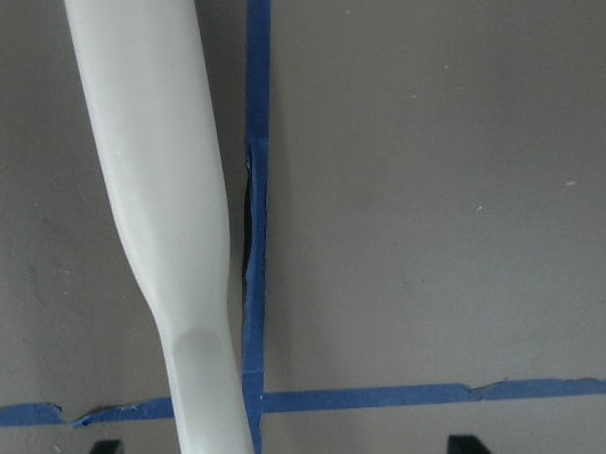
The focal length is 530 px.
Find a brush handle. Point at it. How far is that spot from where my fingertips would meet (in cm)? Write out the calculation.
Where the fingertips would meet: at (283, 452), depth ~ 16.0 cm
Brush handle: at (162, 212), depth ~ 16.9 cm
Forward = object depth - fingertip depth = 16.9 - 16.0 = 0.9 cm
Right of the fingertips ~ -3.8 cm
Down from the fingertips ~ -7.3 cm
Total distance = sqrt(forward**2 + right**2 + down**2) = sqrt(0.9**2 + (-3.8)**2 + (-7.3)**2) = 8.3 cm
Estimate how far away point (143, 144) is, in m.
0.165
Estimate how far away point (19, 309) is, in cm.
21.9
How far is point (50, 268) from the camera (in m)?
0.218
